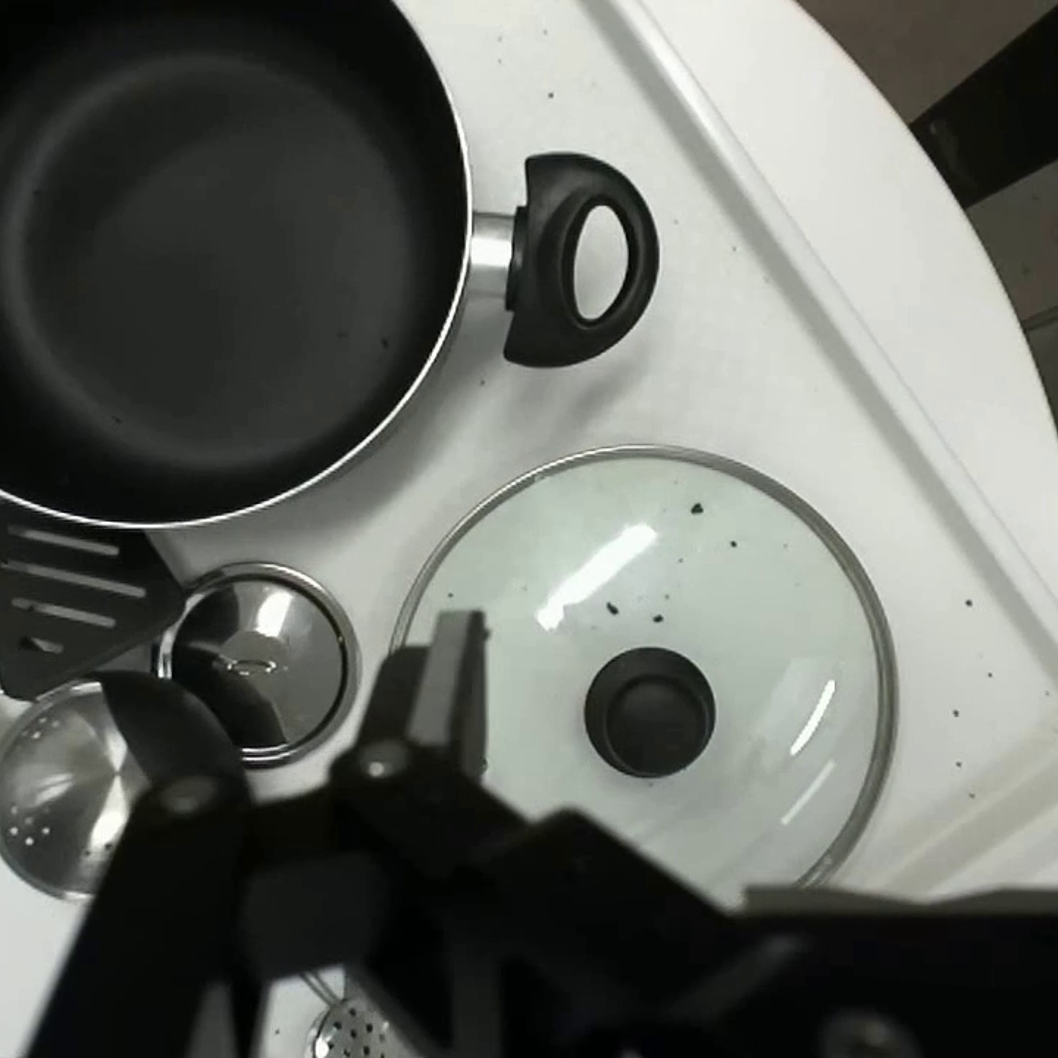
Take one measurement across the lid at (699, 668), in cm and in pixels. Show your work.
Real size ≈ 24.8 cm
Edge pixels: (436, 553), (888, 751)
Size in the image = √((888 - 436)² + (751 - 553)²) = 493 px
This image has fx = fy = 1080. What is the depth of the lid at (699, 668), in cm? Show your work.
Distance from the camera = focal length × real size / size in the image = 1080 × 24.8 / 493 = 54.3 cm
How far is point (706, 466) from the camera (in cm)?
53.5
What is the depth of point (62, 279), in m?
0.514
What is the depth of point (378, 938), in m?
0.111
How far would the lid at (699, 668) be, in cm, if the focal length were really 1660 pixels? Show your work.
Distance from the camera = focal length × real size / size in the image = 1660 × 24.8 / 493 = 83.5 cm
